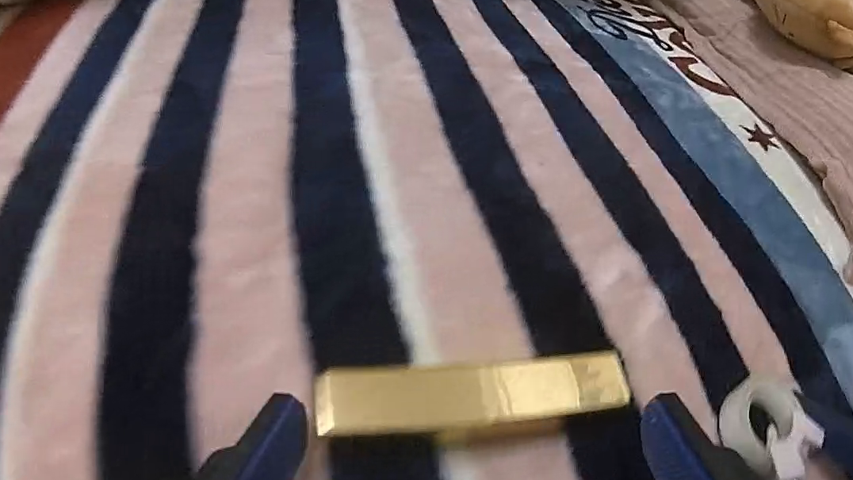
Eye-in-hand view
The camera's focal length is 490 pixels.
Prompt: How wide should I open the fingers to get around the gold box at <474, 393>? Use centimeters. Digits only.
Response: 2.0

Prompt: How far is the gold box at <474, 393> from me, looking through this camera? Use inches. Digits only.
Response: 5.0

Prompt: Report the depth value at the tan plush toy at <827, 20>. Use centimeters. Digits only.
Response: 29.0

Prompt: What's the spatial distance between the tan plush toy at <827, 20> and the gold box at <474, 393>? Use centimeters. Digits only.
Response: 41.3

